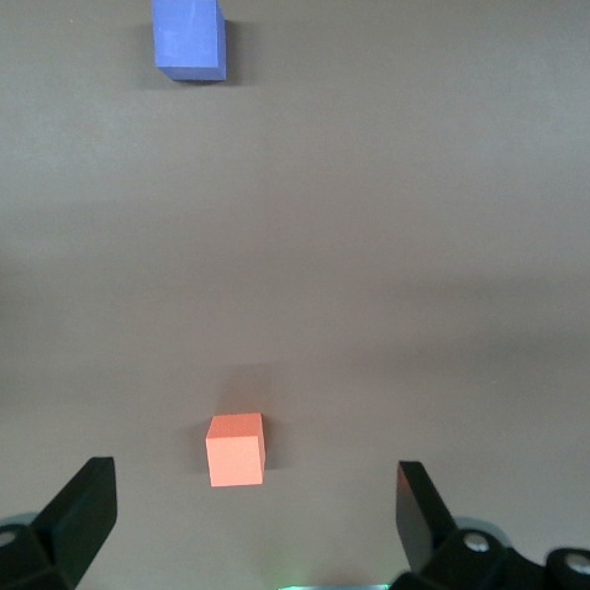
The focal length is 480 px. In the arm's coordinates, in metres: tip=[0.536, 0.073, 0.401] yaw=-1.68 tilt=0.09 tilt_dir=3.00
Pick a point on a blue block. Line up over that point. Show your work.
Blue block: at (188, 22)
Going straight down, the gripper lands at: (280, 275)
Offset right in the image ≈ -0.080 m
Offset up in the image ≈ 0.249 m
Image right, in the arm's axes = (cos(yaw), sin(yaw)) = (cos(-1.68), sin(-1.68)) = (-0.109, -0.994)
Image up, in the arm's axes = (-sin(yaw), cos(yaw)) = (0.994, -0.109)
Move = offset right * image right + offset up * image up = -0.080 * (-0.109, -0.994) + 0.249 * (0.994, -0.109) = (0.256, 0.052) m
New position = tip + move = (0.536, 0.073) + (0.256, 0.052) = (0.792, 0.125) m
Length of the move = sqrt(0.256^2 + 0.052^2) = 0.261 m
Lined up to begin with (within 0.02 m)? 0.261 >= 0.02, so no
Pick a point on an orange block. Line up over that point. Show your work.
Orange block: at (235, 436)
Going straight down, the gripper lands at: (280, 275)
Offset right in the image ≈ -0.054 m
Offset up in the image ≈ -0.178 m
Image right, in the arm's axes = (cos(yaw), sin(yaw)) = (cos(-1.68), sin(-1.68)) = (-0.109, -0.994)
Image up, in the arm's axes = (-sin(yaw), cos(yaw)) = (0.994, -0.109)
Move = offset right * image right + offset up * image up = -0.054 * (-0.109, -0.994) + (-0.178) * (0.994, -0.109) = (-0.171, 0.073) m
New position = tip + move = (0.536, 0.073) + (-0.171, 0.073) = (0.365, 0.146) m
Length of the move = sqrt((-0.171)^2 + 0.073^2) = 0.186 m
Lined up to begin with (within 0.02 m)? 0.186 >= 0.02, so no
